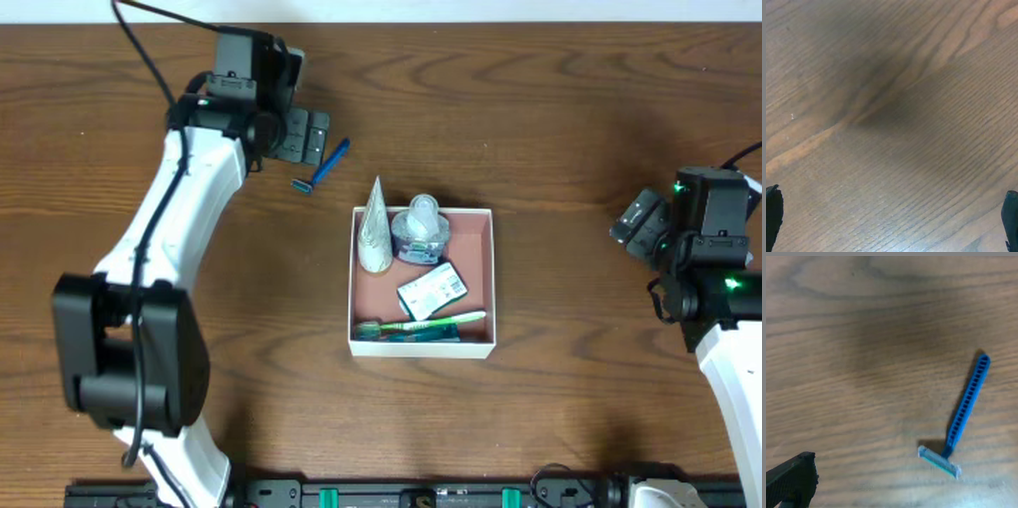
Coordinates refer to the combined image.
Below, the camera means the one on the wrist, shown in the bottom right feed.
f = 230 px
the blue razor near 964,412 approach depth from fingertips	11.3 centimeters
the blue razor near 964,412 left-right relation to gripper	right
